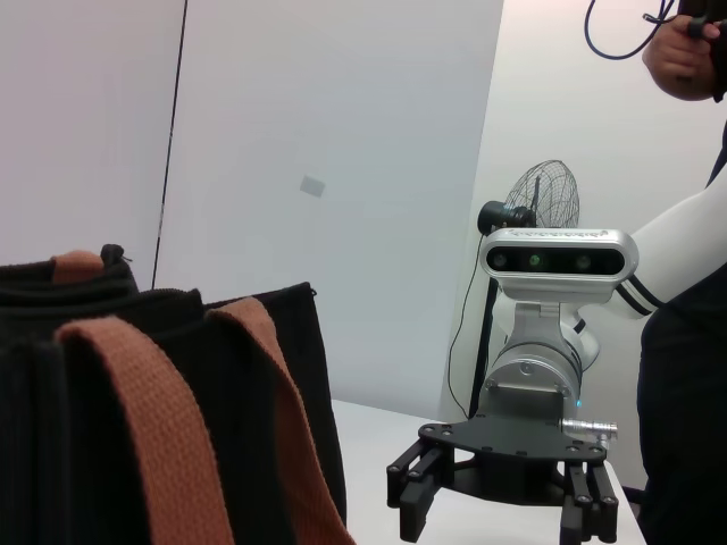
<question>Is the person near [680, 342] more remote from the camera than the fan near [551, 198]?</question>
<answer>No</answer>
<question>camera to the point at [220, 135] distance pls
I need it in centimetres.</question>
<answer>87.7</answer>
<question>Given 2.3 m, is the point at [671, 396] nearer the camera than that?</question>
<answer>Yes</answer>
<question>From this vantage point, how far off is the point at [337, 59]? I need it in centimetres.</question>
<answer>84.1</answer>
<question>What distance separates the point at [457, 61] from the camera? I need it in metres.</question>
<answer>0.815</answer>
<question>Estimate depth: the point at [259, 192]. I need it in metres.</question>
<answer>0.875</answer>
